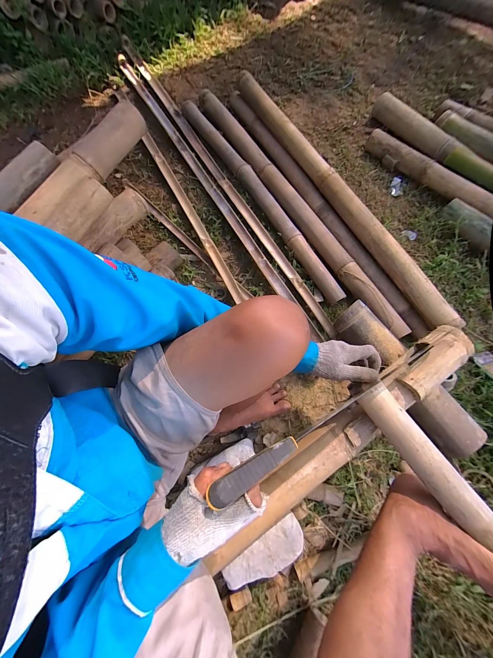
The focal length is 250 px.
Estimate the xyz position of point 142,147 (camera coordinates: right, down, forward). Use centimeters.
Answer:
(-40.1, -69.8, 95.5)

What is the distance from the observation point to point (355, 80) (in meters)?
1.127

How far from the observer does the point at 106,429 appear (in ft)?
1.108

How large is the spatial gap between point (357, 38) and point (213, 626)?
2.082 metres

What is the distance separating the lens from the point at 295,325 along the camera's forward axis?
0.921 feet

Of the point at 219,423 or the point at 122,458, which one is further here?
the point at 219,423

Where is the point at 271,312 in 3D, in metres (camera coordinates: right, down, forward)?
(0.027, -0.019, 0.275)

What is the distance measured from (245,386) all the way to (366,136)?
3.972 feet

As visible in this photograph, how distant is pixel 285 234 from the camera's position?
831 millimetres

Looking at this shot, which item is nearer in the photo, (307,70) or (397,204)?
(397,204)

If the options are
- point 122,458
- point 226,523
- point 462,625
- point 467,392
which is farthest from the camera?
point 467,392

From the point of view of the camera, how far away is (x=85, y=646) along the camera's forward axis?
252mm

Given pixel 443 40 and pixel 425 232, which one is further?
pixel 443 40

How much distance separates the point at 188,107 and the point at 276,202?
0.562 m

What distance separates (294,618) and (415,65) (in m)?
2.050

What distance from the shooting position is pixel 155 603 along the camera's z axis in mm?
273

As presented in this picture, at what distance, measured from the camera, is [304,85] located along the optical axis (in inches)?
43.50

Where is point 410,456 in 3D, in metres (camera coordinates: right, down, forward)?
(0.299, 0.231, 0.452)

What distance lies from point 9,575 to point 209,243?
2.665ft

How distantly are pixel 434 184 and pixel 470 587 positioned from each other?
1.130 meters

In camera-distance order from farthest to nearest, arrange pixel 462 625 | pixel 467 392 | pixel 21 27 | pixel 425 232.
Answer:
pixel 21 27, pixel 425 232, pixel 467 392, pixel 462 625

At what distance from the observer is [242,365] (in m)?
0.282

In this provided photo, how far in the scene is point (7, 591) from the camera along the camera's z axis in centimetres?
12.6
